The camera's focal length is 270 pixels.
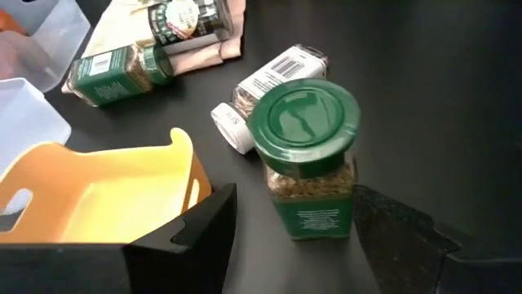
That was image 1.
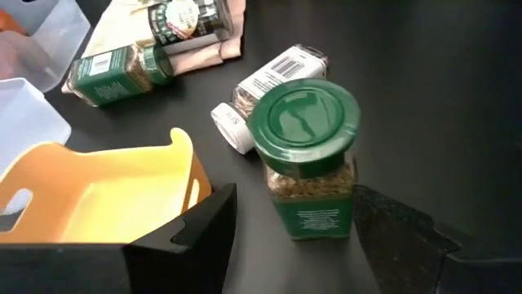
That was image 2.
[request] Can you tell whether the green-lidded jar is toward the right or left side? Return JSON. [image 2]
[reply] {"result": "left"}
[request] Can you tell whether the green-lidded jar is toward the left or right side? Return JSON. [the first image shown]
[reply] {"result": "left"}
